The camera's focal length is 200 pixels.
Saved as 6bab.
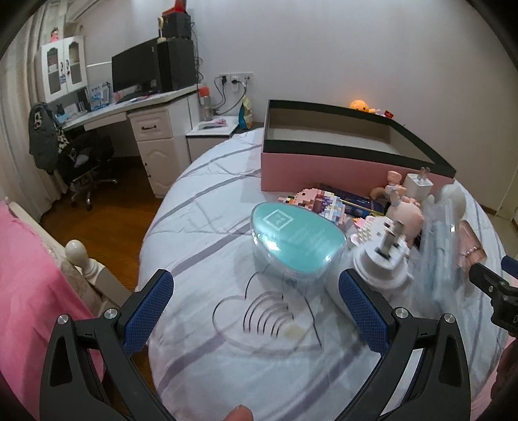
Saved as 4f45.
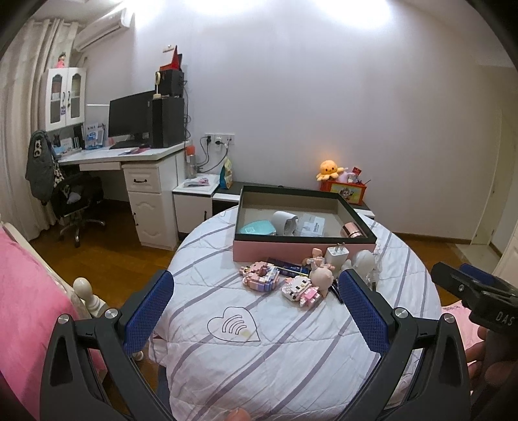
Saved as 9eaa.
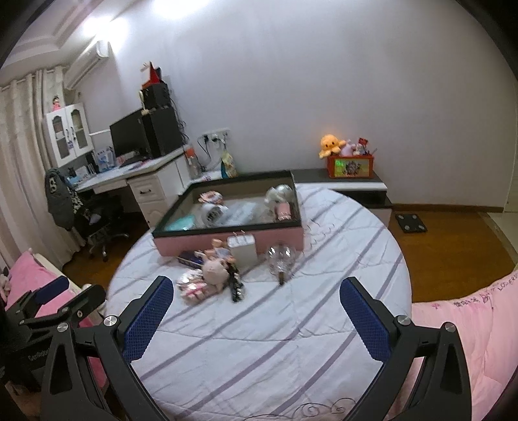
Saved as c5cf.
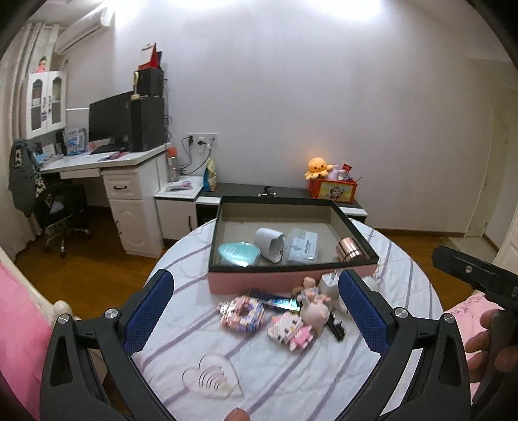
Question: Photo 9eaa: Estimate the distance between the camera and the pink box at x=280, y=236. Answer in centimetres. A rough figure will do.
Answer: 32 cm

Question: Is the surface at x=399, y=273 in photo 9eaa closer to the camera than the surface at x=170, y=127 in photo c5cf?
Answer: Yes

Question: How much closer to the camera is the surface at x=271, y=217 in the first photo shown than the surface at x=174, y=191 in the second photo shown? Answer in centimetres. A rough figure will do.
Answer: 120 cm

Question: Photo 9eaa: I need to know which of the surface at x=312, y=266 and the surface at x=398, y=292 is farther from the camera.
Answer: The surface at x=312, y=266

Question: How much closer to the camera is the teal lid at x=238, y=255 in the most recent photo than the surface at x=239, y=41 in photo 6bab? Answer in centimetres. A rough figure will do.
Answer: 69 cm

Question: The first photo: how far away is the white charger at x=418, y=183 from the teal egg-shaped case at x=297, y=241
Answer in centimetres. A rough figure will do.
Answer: 16 cm

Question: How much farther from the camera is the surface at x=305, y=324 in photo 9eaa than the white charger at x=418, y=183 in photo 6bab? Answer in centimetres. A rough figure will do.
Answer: 5 cm

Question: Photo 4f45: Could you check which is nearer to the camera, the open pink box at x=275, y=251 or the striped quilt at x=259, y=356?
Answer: The striped quilt

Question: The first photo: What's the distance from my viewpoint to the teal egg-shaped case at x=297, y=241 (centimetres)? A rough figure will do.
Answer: 12 cm

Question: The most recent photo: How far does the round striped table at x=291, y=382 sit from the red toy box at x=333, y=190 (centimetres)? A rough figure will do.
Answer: 134 cm

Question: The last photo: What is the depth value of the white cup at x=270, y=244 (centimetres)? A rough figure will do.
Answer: 34 cm

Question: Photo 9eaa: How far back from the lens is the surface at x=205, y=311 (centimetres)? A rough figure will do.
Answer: 25 cm

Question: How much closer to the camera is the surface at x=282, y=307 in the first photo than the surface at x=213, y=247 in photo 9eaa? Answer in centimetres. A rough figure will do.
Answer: 20 cm

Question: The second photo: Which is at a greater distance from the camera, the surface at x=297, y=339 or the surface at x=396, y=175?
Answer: The surface at x=396, y=175

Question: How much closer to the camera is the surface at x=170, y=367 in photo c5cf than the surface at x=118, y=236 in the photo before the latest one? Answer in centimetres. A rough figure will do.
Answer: 162 cm

